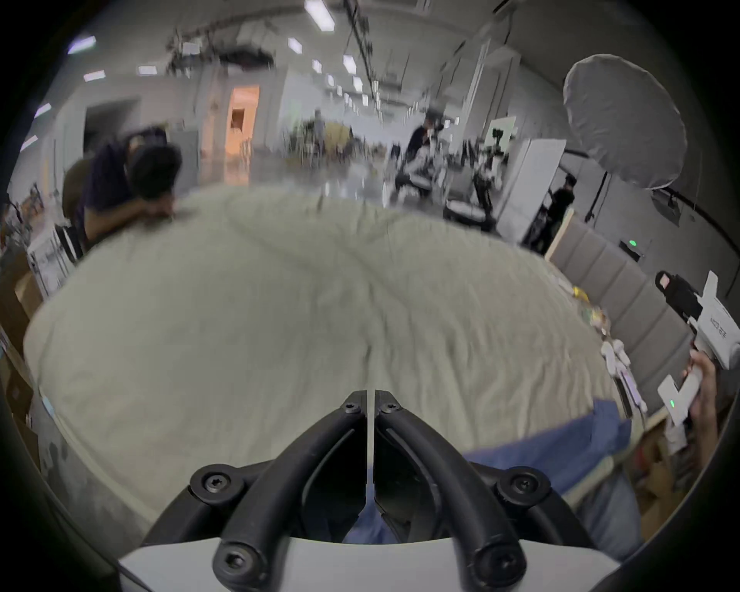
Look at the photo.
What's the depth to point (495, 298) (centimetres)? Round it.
52 cm
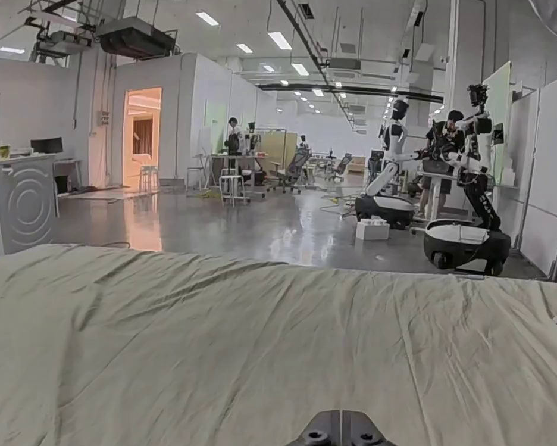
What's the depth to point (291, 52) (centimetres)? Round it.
730 cm
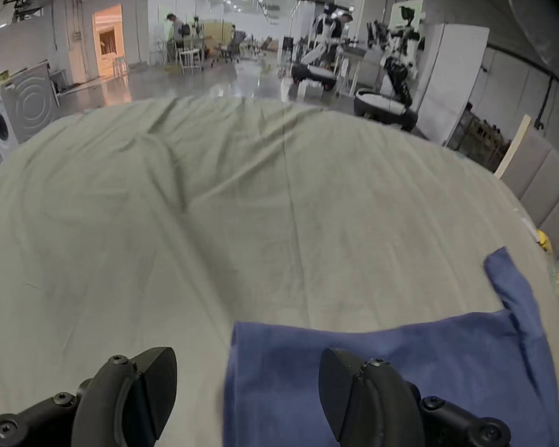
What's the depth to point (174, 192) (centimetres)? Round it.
24 cm
